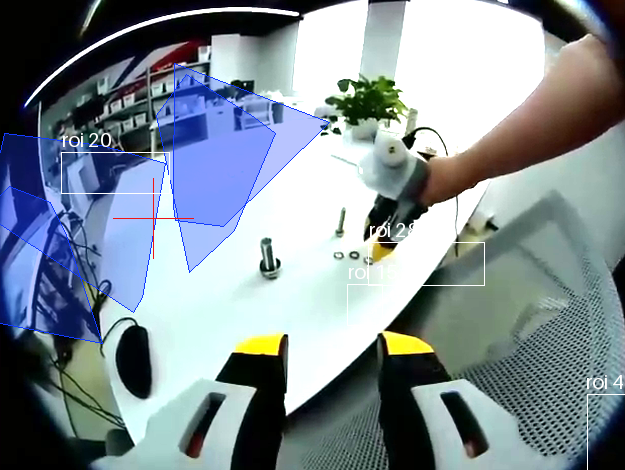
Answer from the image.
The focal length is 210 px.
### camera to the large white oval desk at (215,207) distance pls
roughly 484 mm

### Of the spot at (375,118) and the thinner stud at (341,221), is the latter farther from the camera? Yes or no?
no

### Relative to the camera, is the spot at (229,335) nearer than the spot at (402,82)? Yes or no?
yes

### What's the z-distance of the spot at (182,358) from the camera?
roughly 217 mm

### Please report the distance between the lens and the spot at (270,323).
roughly 275 mm

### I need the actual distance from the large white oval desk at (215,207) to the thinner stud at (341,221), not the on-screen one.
roughly 305 mm

